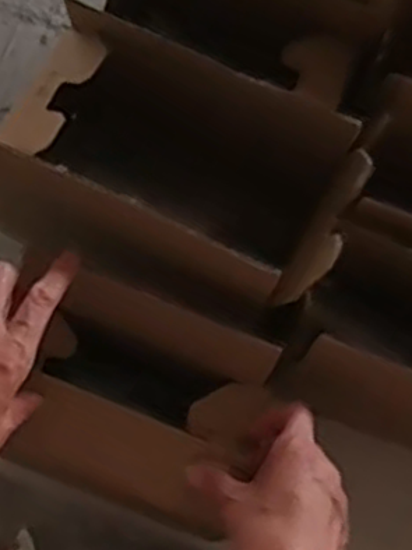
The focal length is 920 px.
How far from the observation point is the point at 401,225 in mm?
644

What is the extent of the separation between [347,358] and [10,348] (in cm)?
22.9

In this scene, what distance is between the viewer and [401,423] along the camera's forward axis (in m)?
0.668

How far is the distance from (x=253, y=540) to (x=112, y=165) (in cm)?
34.5

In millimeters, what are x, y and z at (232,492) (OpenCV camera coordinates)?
(16, 135, 585)

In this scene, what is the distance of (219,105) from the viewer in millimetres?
691

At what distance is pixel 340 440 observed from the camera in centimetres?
84.3

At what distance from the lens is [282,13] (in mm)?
703

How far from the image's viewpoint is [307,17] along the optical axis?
2.298 ft

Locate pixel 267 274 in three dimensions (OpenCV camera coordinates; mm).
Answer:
(39, -1, 587)

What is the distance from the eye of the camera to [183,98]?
0.693 metres

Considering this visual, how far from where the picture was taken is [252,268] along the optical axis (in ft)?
1.933

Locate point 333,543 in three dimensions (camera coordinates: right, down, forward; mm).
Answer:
(75, 159, 561)

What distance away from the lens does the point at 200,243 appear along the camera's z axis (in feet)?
1.941
